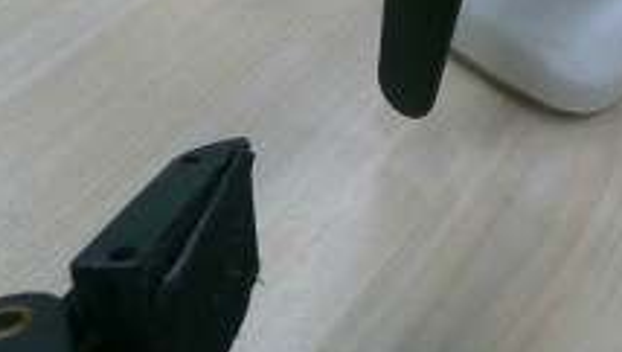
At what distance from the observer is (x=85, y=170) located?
0.547ft

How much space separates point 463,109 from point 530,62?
0.080ft

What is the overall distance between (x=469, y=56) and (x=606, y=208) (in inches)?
2.25

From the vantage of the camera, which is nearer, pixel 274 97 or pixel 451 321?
pixel 451 321

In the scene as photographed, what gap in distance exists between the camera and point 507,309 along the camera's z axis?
0.455 ft

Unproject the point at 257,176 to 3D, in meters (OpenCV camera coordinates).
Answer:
(-0.013, 0.000, 0.163)

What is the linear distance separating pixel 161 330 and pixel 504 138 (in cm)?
11.9

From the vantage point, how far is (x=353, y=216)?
15.5 cm

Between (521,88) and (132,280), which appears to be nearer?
(132,280)

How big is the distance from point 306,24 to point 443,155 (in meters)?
0.061

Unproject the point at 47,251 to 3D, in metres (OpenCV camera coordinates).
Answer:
(-0.059, 0.017, 0.155)

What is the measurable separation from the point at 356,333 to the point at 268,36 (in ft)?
0.306

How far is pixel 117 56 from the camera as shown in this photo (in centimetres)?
18.7

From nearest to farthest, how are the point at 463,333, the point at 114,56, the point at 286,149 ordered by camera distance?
the point at 463,333 < the point at 286,149 < the point at 114,56

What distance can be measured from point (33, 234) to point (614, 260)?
136 mm

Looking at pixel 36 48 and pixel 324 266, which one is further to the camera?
pixel 36 48

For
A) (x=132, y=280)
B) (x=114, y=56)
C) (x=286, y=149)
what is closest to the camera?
(x=132, y=280)

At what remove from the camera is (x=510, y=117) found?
167mm

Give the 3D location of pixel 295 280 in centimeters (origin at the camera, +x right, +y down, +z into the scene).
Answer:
(-0.3, 2.4, 14.7)

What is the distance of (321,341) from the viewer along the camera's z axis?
13.9 centimetres

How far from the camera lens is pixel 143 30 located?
0.192 meters

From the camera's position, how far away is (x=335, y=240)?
0.498 ft

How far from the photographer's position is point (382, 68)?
140 millimetres
